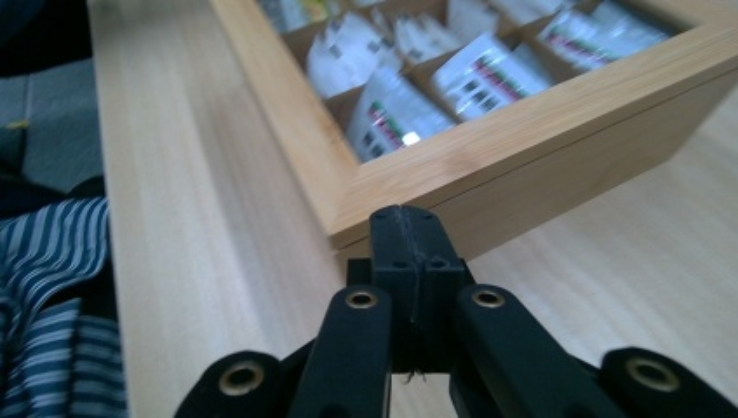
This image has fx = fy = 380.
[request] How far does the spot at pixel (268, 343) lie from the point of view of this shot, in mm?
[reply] approximately 197 mm
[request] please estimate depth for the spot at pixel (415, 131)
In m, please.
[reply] approximately 0.172 m
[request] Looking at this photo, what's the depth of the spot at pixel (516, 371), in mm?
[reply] approximately 52 mm
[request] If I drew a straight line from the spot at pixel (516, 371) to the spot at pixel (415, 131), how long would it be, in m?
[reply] approximately 0.133 m
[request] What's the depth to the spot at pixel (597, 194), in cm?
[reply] approximately 22.8 cm
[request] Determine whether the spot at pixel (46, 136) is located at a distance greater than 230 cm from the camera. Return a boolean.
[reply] false
